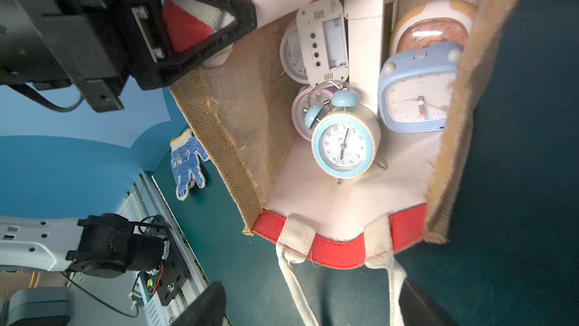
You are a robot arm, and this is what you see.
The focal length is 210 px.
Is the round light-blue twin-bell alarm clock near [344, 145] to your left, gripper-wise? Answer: no
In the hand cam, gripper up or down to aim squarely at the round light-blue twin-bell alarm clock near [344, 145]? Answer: up
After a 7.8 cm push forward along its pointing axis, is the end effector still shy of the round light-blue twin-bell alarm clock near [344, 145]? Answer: yes
